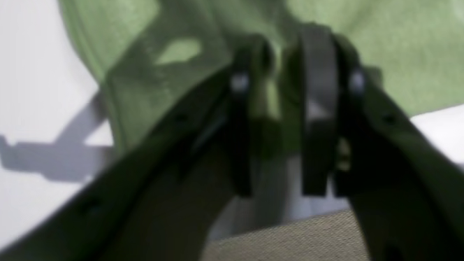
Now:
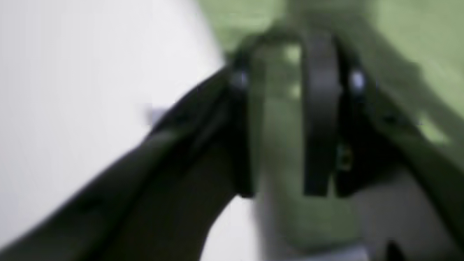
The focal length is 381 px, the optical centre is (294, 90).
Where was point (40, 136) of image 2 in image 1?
out of view
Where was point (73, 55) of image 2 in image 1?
out of view
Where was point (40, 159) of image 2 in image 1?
out of view
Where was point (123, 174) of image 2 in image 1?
on the gripper
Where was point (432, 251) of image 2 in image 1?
on the gripper
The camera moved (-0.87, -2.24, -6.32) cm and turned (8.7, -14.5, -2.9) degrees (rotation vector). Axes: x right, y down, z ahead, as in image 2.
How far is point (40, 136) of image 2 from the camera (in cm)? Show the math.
Same point in image 1: out of view, so can't triangulate
Estimated depth ≈ 21.0 cm
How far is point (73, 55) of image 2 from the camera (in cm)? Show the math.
Same point in image 1: out of view, so can't triangulate
Estimated depth ≈ 19.0 cm
